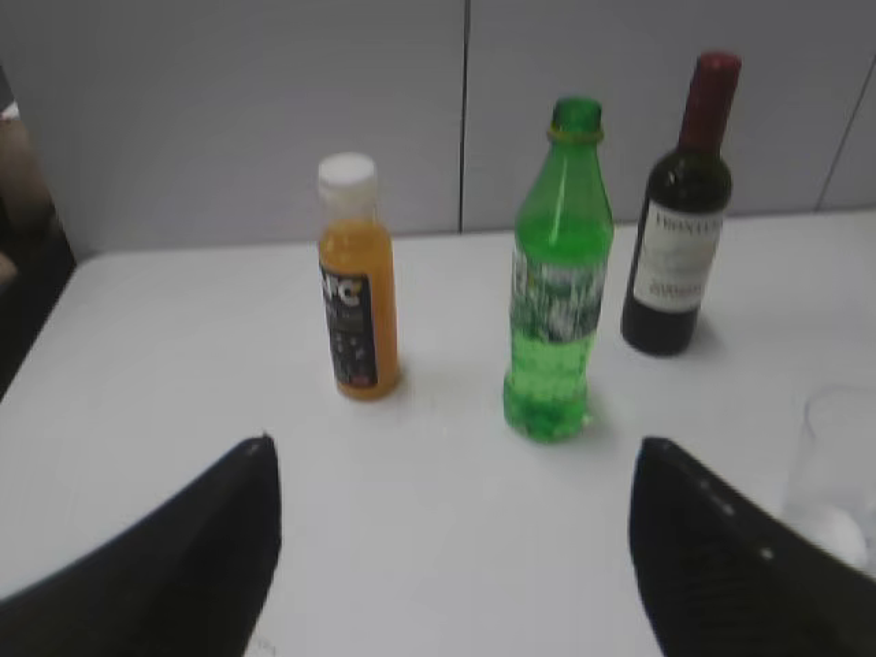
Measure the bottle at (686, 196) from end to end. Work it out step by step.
True span: about 25.1 cm
Edge pixels: (645, 352), (724, 53)
Span in the image = sqrt((724 - 645)^2 + (352 - 53)^2) = 309 px
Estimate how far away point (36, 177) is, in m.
0.691
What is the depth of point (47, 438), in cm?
50.5
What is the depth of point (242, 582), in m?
0.101
